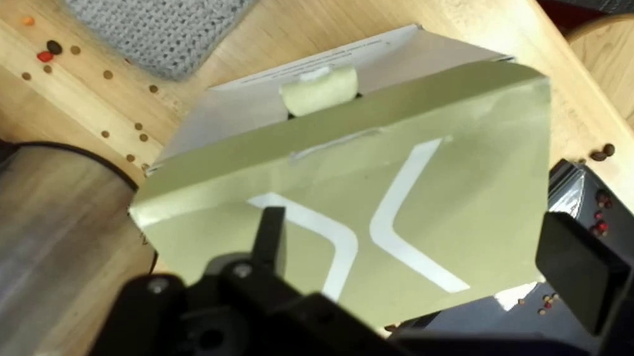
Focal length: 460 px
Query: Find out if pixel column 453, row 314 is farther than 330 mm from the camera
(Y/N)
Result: Y
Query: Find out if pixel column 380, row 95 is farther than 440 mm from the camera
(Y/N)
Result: N
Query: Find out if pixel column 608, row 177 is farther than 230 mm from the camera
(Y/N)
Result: Y
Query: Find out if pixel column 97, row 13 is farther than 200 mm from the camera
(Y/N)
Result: Y
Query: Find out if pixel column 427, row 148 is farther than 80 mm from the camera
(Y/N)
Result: Y
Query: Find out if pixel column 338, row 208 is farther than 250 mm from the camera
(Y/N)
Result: N
